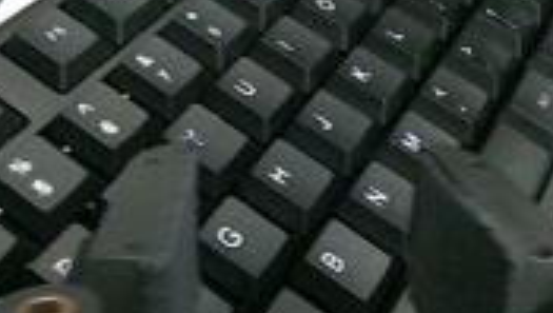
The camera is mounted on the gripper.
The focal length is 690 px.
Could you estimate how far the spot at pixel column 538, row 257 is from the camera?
7.3 cm
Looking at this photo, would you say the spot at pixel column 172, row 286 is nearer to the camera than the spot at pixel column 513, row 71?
yes
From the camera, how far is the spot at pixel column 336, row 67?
17.3 cm
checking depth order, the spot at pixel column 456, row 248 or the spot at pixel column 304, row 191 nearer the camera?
the spot at pixel column 456, row 248
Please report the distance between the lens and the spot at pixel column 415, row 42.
17.7 cm
